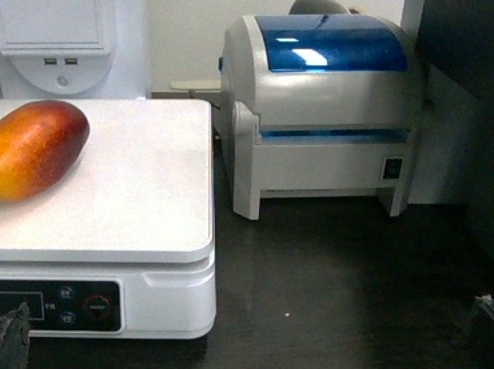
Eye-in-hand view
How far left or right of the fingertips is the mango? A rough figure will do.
Left by 0.13 m
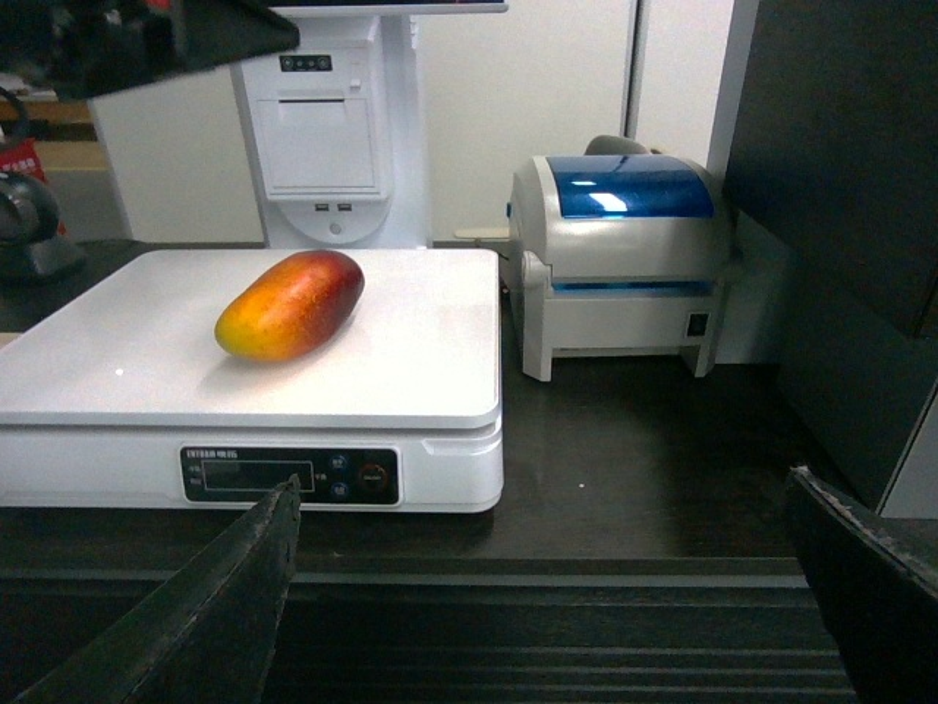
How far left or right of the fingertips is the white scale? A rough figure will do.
Left by 0.16 m
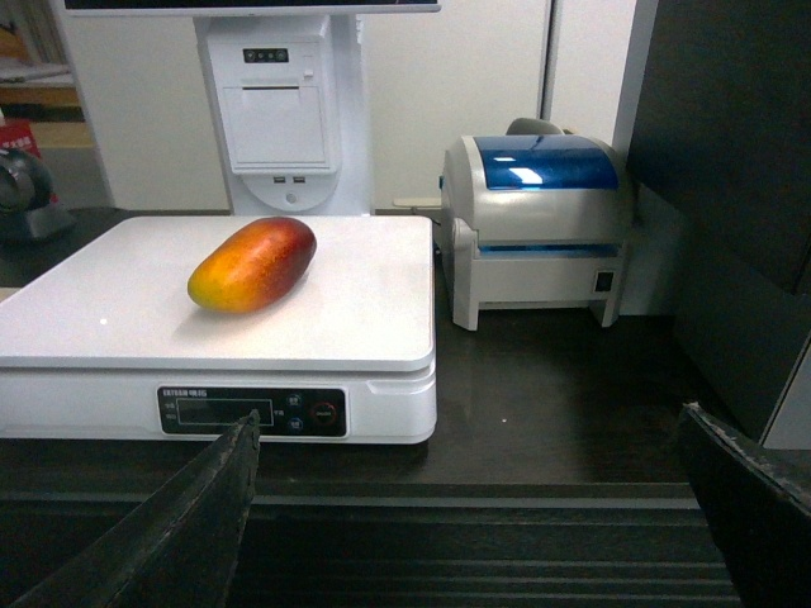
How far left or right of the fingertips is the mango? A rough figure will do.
Left by 0.13 m
